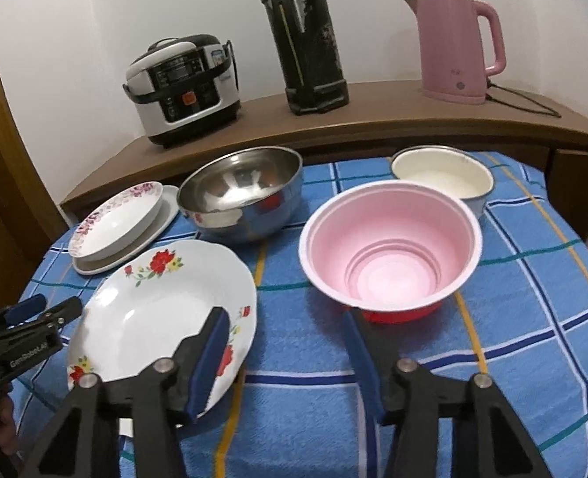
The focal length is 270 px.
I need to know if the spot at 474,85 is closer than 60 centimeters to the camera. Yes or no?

Yes.

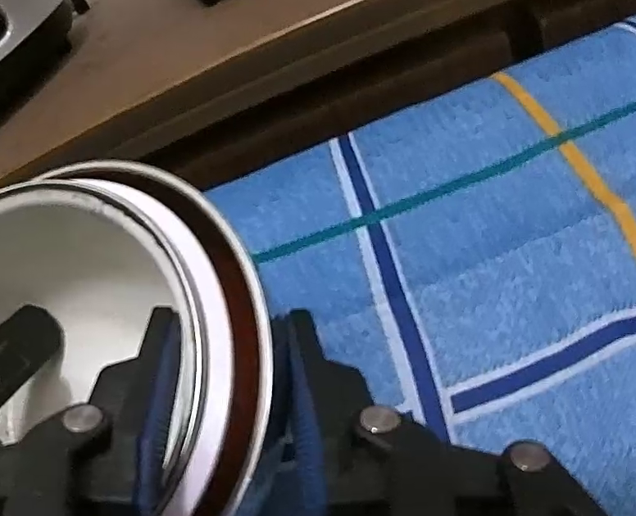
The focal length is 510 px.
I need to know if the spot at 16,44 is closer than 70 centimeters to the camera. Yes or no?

Yes.

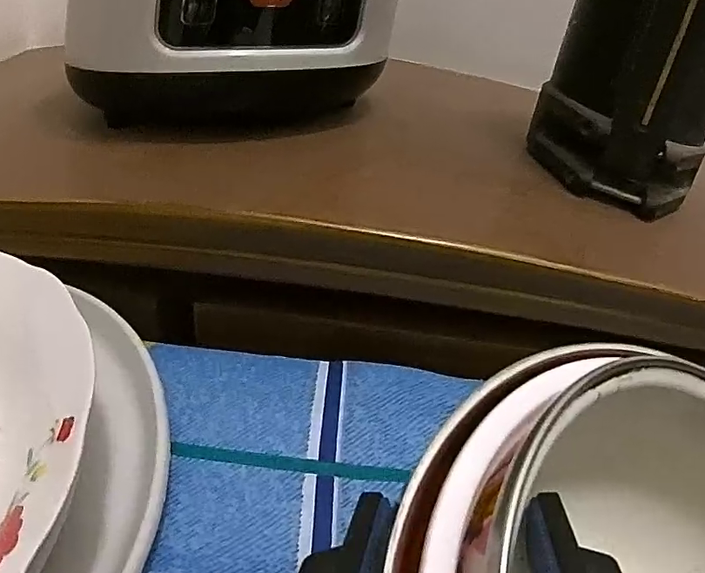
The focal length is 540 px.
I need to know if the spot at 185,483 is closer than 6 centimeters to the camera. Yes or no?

No.

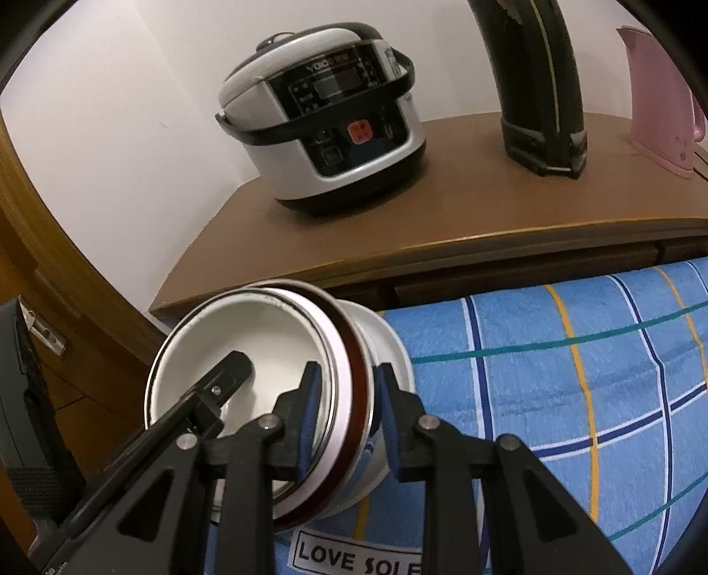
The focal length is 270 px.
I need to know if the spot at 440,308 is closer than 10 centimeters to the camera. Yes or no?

No.

